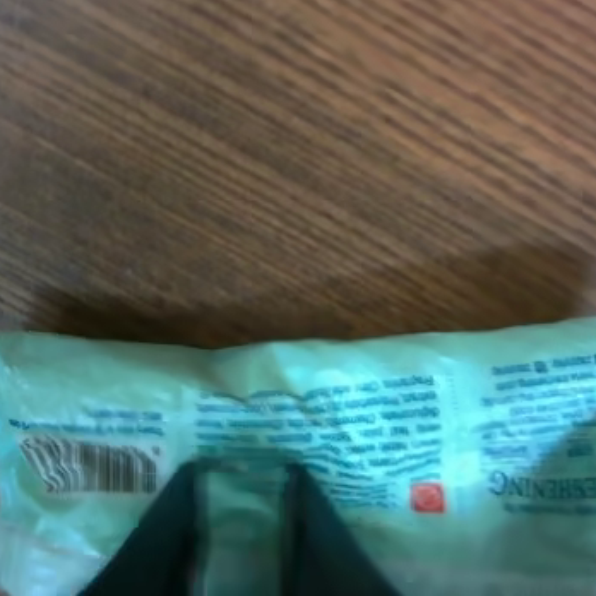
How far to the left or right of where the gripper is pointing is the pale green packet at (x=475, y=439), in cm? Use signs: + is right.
3.7
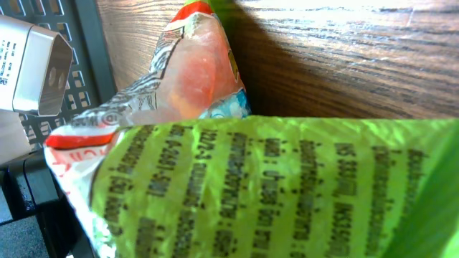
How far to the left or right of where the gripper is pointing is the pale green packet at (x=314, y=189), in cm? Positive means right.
1.7
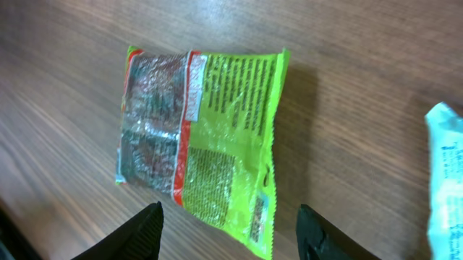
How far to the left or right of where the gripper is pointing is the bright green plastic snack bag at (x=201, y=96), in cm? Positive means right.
-2.1
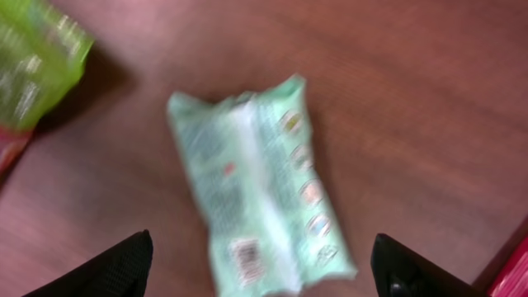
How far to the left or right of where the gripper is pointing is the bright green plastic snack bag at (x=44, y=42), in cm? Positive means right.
-12.7
